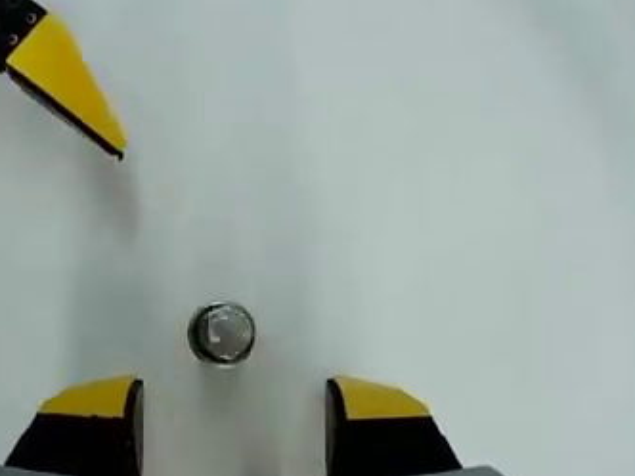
Ranking pixel <98, 331> and pixel <544, 345> by depth, the farther comes out as pixel <544, 345>.
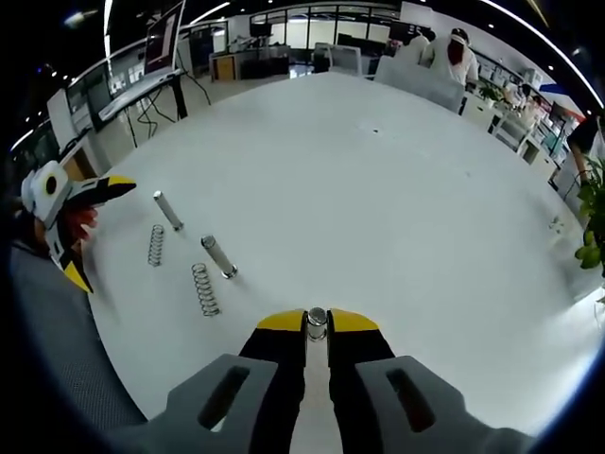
Ranking pixel <189, 116> and pixel <198, 309> by depth, the farther comes out as pixel <189, 116>.
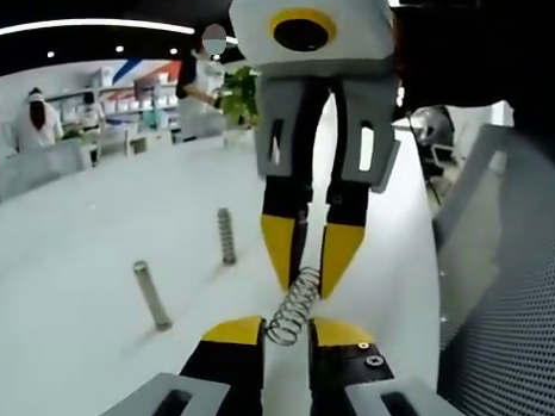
Ranking pixel <231, 311> and pixel <310, 59> by depth, the farther comes out as pixel <231, 311>.
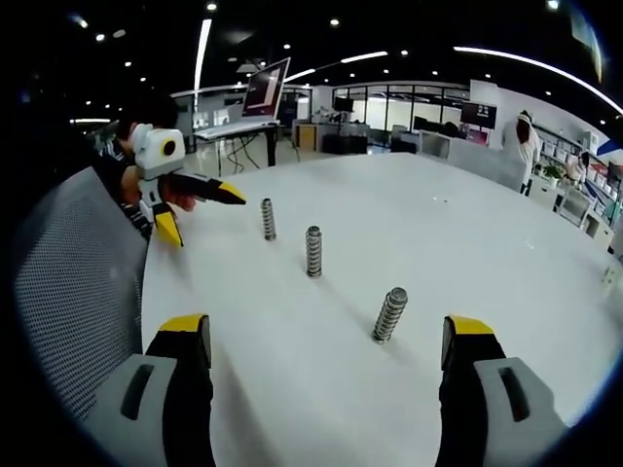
Ranking pixel <348, 214> and pixel <186, 247> by depth, the farther comes out as pixel <348, 214>.
